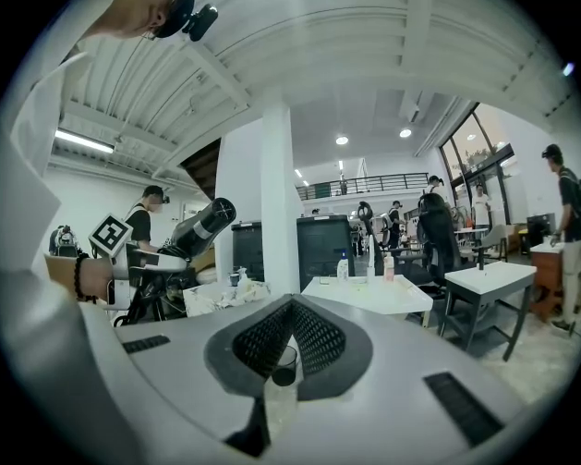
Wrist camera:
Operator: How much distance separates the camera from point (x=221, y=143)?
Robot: ~5.7 feet
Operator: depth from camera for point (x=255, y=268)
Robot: ~4.7 feet
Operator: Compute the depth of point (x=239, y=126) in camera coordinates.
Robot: ~5.2 feet
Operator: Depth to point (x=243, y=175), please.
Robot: ~5.6 feet
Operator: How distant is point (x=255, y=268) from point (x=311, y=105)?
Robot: ~14.2 feet
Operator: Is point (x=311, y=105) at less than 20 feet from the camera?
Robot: yes
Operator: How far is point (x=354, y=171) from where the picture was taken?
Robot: ~19.4 feet
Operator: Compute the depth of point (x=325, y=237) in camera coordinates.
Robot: ~4.2 feet
